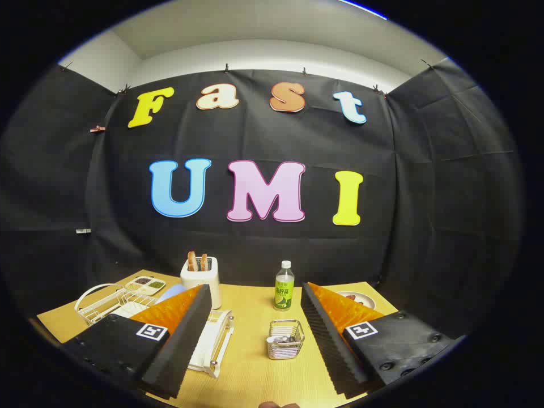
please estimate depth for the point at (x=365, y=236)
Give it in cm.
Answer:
87.8 cm
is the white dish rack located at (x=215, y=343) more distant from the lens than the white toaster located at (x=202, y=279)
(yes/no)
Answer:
no
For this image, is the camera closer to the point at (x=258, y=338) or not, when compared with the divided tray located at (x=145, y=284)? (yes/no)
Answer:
yes
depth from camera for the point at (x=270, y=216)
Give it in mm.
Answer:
825 mm
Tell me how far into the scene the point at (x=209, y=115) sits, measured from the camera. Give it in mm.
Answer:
817 mm
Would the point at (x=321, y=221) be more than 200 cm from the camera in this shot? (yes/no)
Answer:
no
